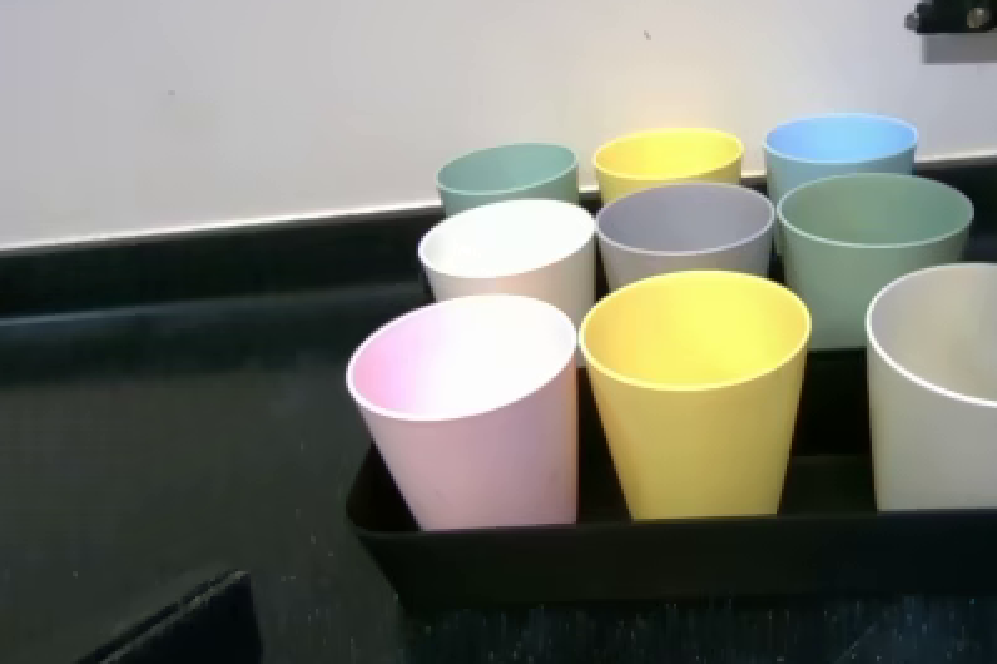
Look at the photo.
How far should the jaws open to grab the yellow cup at x=692, y=339? -> About 65 mm
Which of the yellow cup at x=692, y=339 and the white cup at x=980, y=444 is at the greater distance from the camera? -> The yellow cup
distance from camera to the black tray at x=830, y=549? -> About 266 mm
